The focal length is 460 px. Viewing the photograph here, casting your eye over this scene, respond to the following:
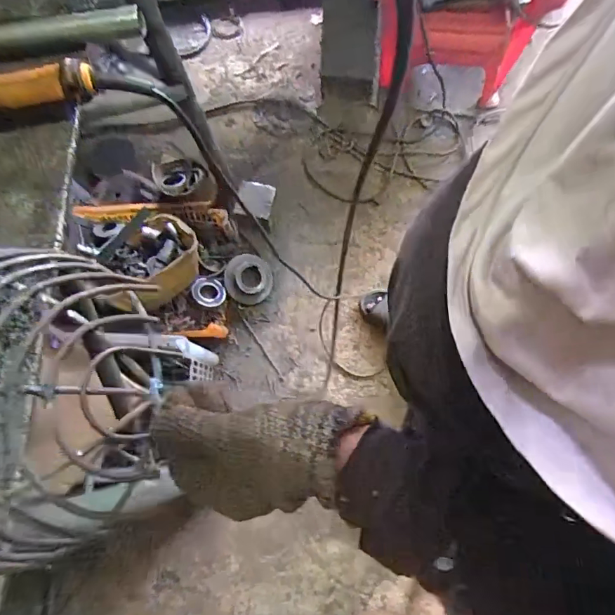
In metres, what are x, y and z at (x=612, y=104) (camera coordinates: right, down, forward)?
(0.121, -0.080, 0.180)

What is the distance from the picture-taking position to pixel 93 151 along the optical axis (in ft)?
4.33

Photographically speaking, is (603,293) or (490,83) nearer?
(603,293)

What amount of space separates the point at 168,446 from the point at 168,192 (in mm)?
1086

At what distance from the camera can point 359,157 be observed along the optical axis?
4.633 ft

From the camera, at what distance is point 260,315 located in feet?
4.21

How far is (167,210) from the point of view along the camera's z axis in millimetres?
1227

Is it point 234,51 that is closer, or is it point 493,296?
point 493,296

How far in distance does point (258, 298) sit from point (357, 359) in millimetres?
324

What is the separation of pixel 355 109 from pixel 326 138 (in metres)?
0.14

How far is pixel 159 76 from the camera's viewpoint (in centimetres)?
88.0

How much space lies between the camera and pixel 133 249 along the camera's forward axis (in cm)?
117.8

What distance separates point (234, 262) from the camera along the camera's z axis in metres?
1.25

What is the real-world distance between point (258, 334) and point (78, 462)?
3.277 feet

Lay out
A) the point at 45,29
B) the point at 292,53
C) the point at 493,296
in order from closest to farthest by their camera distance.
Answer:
the point at 493,296 < the point at 45,29 < the point at 292,53

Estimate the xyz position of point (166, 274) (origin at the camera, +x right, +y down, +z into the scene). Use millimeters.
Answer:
(-342, -79, 1117)

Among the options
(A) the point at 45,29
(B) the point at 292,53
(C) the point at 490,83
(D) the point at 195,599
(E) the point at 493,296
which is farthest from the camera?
(B) the point at 292,53

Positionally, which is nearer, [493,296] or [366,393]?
[493,296]

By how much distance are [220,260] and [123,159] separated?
43.1 centimetres

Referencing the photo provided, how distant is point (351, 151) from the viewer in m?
1.41

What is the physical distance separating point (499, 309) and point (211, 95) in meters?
1.41

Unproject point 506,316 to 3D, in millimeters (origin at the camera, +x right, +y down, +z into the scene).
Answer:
(103, 5, 233)

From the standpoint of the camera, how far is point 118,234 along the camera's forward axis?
119.5cm
